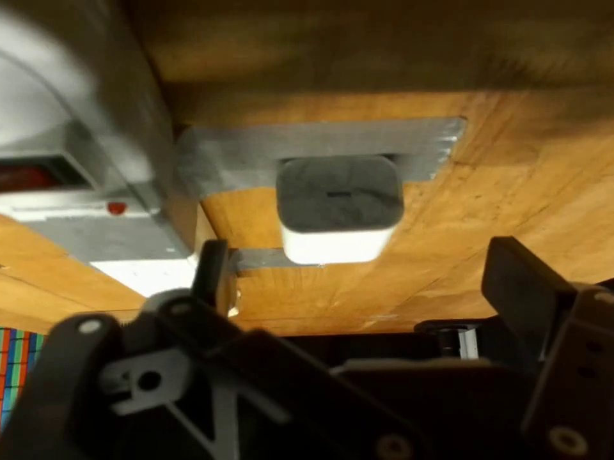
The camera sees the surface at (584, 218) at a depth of 25 centimeters.
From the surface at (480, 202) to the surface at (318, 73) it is 13 centimeters.
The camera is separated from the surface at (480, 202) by 22 centimeters.
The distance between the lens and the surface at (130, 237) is 15 centimeters.
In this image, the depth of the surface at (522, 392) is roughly 9 centimeters.
